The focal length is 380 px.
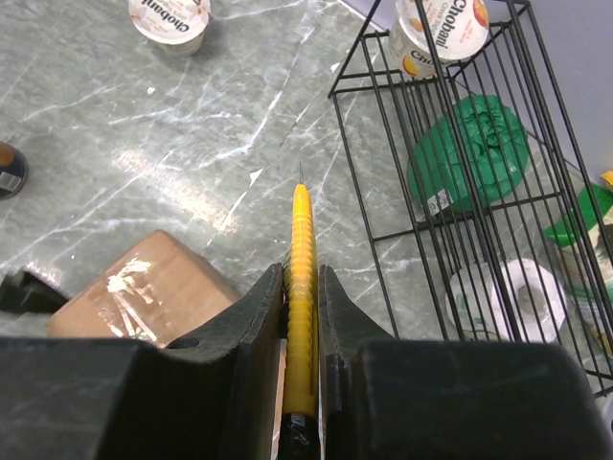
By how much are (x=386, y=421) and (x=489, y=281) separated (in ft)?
1.468

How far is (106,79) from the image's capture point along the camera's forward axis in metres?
0.487

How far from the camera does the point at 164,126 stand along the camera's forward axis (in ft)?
1.613

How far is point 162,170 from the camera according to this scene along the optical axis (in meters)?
0.485

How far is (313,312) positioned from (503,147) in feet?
1.256

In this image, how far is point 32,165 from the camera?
0.463 meters

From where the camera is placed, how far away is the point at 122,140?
482mm

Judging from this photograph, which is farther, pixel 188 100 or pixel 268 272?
pixel 188 100

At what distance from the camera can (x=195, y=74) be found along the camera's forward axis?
1.659 ft

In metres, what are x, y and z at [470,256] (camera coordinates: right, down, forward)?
(0.222, 0.040, 0.531)

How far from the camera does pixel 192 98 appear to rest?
501 mm

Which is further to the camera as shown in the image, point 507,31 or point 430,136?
point 507,31

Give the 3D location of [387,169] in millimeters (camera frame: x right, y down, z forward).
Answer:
(104, -82, 531)

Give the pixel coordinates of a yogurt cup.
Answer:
[435,24]

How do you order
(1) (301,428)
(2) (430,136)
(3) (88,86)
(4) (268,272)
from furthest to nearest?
(3) (88,86) → (2) (430,136) → (4) (268,272) → (1) (301,428)

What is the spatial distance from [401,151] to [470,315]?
0.785 ft

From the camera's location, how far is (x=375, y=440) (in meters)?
0.030

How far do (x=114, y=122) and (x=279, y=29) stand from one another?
25.8 cm

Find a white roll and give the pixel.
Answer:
(522, 296)
